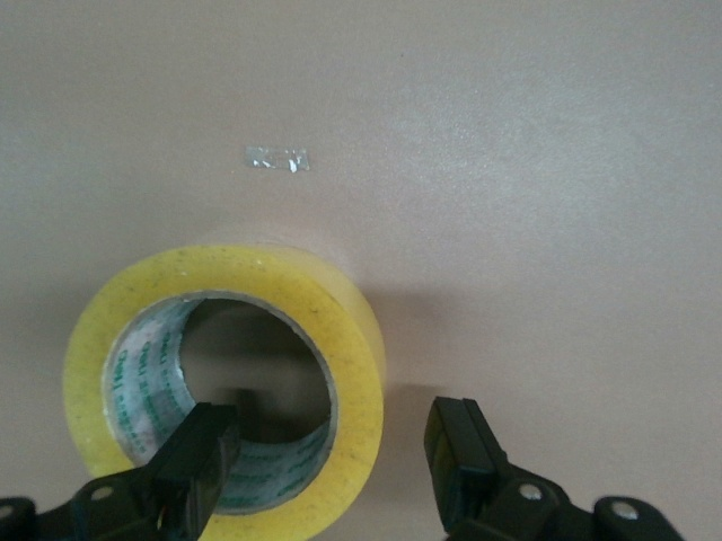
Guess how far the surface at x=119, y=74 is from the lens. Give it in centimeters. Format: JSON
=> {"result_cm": 19}
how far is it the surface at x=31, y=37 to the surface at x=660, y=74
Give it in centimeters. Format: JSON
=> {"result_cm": 26}
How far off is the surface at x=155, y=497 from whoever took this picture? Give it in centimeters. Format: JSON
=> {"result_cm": 10}
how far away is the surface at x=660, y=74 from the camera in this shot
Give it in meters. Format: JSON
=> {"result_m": 0.17}
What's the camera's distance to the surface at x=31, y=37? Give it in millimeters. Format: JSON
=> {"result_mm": 188}
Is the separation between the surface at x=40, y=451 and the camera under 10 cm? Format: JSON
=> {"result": false}
